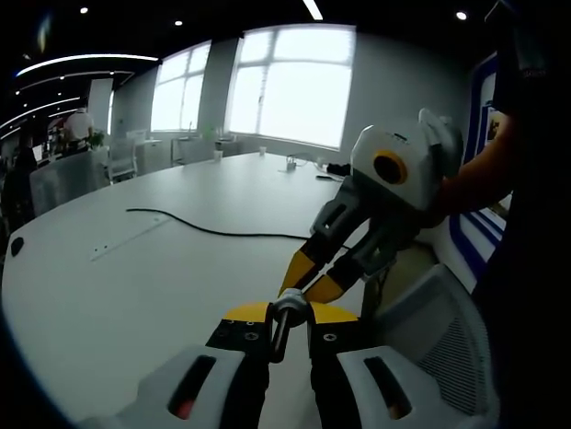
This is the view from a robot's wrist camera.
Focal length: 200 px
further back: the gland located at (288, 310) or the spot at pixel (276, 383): The spot at pixel (276, 383).
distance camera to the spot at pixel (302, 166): 1637mm.
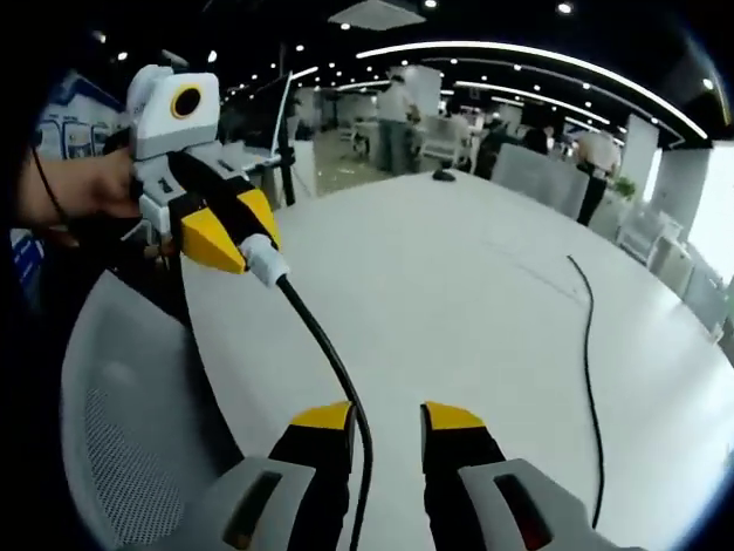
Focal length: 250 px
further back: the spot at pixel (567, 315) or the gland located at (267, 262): The spot at pixel (567, 315).
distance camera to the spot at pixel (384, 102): 2931mm.
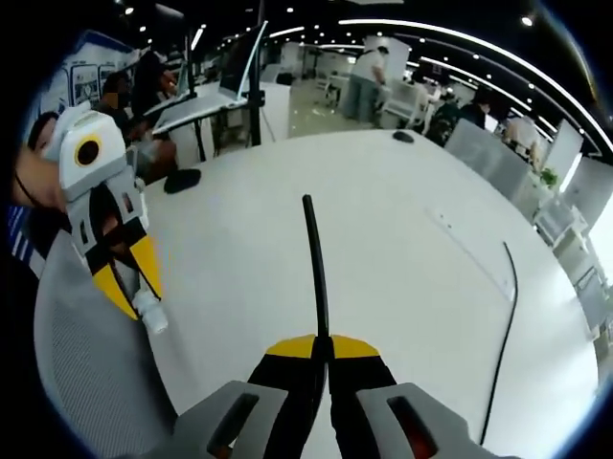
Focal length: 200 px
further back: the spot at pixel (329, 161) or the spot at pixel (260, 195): The spot at pixel (329, 161).
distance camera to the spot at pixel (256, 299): 251mm.
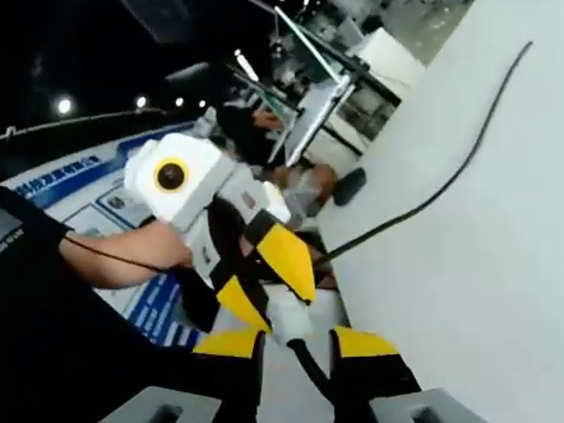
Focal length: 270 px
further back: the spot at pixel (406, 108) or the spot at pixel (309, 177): The spot at pixel (309, 177).
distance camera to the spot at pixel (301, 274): 141mm.
